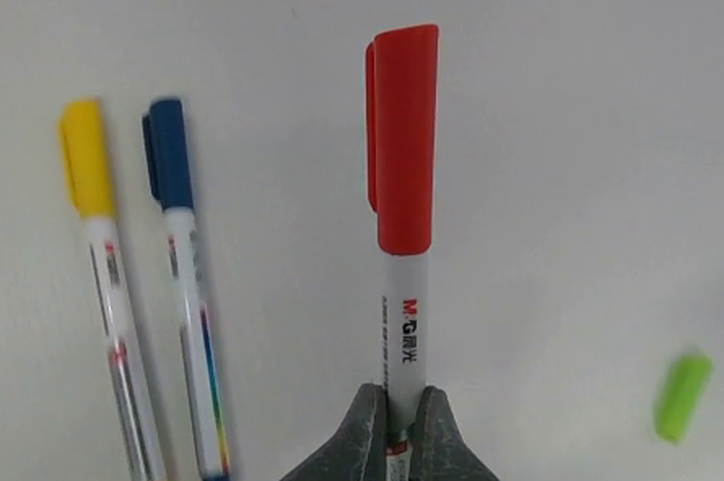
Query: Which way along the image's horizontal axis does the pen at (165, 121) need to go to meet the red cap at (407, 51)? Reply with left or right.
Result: right
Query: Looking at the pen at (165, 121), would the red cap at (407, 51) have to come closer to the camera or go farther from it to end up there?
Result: farther
